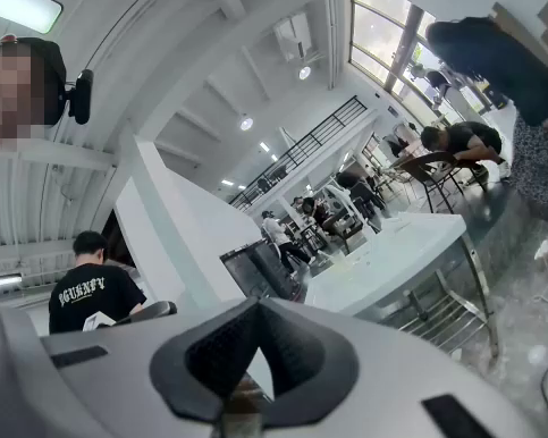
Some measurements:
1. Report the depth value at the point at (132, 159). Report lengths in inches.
47.0 in
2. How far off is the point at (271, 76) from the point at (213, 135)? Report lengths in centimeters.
319.5 cm
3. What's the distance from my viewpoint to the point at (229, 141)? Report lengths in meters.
7.051 m
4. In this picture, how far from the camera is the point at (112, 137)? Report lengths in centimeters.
123.2 cm
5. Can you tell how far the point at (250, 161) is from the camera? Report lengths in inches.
326.3 in
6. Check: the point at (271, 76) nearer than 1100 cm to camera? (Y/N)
Y
